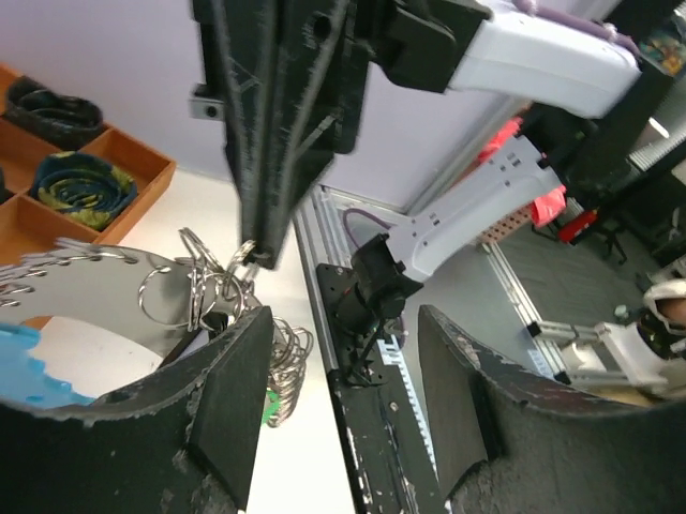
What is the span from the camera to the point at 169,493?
0.065 metres

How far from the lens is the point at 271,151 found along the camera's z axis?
139mm

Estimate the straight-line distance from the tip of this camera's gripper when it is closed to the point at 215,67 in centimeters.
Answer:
12.1

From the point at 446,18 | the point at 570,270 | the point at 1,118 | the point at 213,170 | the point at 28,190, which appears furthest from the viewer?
the point at 570,270

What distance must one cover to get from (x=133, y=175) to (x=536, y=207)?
744 millimetres

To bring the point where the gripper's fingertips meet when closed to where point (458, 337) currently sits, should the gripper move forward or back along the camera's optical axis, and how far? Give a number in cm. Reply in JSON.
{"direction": "back", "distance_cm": 4.2}

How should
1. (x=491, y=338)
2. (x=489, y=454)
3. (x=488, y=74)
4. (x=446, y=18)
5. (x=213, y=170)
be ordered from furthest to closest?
(x=491, y=338), (x=213, y=170), (x=488, y=74), (x=446, y=18), (x=489, y=454)

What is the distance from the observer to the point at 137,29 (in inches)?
20.68

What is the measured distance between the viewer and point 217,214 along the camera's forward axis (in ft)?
2.012

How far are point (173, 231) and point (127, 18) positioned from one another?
0.270 m

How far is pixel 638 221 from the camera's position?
4036 millimetres

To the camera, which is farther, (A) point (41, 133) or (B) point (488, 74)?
(A) point (41, 133)

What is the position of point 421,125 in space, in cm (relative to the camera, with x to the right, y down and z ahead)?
(13.1, -23.7, 75.8)

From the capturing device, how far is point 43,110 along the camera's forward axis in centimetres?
48.9

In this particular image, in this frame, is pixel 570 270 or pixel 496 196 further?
pixel 570 270

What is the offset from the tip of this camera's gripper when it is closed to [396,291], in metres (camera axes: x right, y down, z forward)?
(0.059, 0.024, 0.361)

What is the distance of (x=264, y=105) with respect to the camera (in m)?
0.138

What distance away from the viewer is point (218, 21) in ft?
0.443

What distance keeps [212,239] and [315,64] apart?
0.476m

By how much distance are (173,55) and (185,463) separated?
0.614 meters

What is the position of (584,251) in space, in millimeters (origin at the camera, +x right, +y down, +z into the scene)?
(2351, -52, 4156)

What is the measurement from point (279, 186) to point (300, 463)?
388mm

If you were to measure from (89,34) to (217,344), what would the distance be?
58.9 centimetres

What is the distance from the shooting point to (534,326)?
2.846 feet

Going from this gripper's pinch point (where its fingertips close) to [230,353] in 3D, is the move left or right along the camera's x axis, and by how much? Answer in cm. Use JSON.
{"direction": "left", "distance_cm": 2.5}

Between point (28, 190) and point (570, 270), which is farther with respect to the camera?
point (570, 270)

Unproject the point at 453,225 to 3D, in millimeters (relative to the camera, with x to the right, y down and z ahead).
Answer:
(117, -35, 470)
